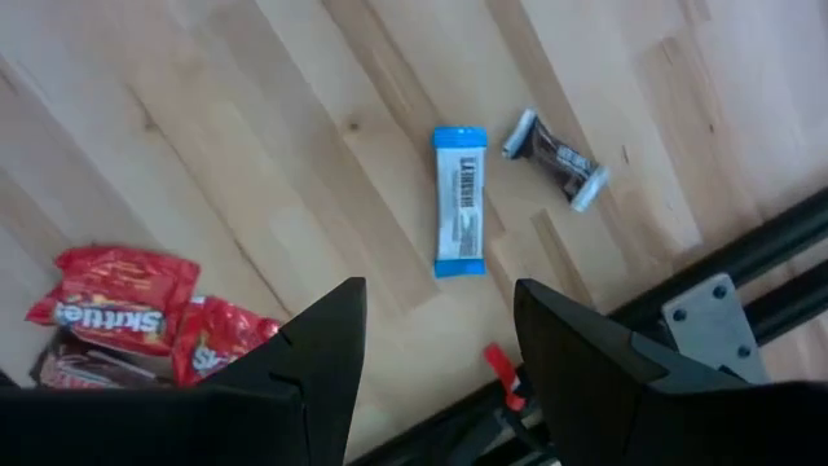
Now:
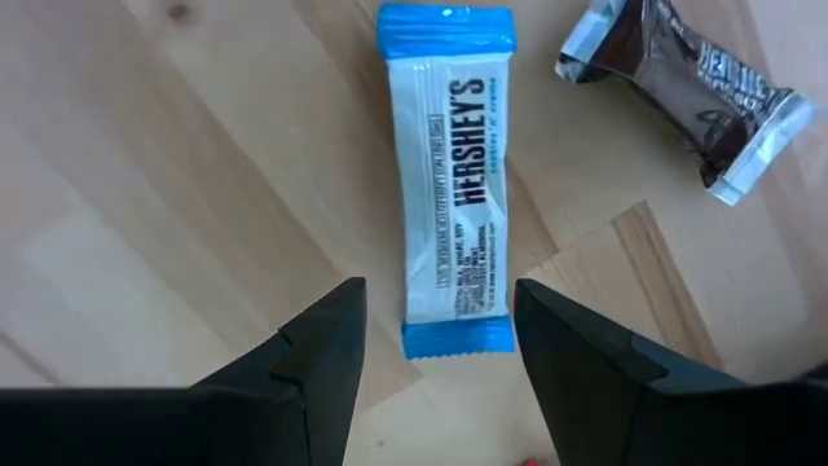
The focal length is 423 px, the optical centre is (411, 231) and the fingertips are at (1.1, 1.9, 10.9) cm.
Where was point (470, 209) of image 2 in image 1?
[467, 208]
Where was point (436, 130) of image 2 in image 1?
[454, 176]
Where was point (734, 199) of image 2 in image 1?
[581, 210]
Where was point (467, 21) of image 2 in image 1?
[468, 135]
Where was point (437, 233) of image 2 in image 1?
[453, 218]
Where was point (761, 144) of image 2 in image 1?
[590, 186]
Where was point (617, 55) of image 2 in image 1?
[524, 150]
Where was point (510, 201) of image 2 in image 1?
[484, 206]
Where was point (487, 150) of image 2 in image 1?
[474, 185]
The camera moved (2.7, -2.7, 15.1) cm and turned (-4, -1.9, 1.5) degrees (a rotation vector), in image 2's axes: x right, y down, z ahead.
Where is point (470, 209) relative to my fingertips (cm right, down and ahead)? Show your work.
Match in image 1: (467, 208)
Lens distortion: small, but there's too little parallax to triangulate reliably
Depth ≈ 10.6 cm
Right of the camera = (x - centre x) × depth / focal length = (470 - 411) × 10.6 / 423 = 1.5 cm
Down from the camera = (y - centre y) × depth / focal length = (209 - 231) × 10.6 / 423 = -0.6 cm
Offset = (right, down, depth) - fingertips = (1.5, -0.6, 10.6) - (1.1, 1.9, 10.9) = (0.4, -2.5, -0.3) cm
Would closing now pinch that exact spot? no
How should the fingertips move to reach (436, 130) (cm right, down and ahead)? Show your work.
Match in image 1: (454, 176)
Lens distortion: small, but there's too little parallax to triangulate reliably
Depth ≈ 9.9 cm
Right of the camera = (x - centre x) × depth / focal length = (436 - 411) × 9.9 / 423 = 0.6 cm
Down from the camera = (y - centre y) × depth / focal length = (130 - 231) × 9.9 / 423 = -2.4 cm
Offset = (right, down, depth) - fingertips = (0.6, -2.4, 9.9) - (1.1, 1.9, 10.9) = (-0.5, -4.3, -1.0) cm
Would closing now pinch that exact spot? no
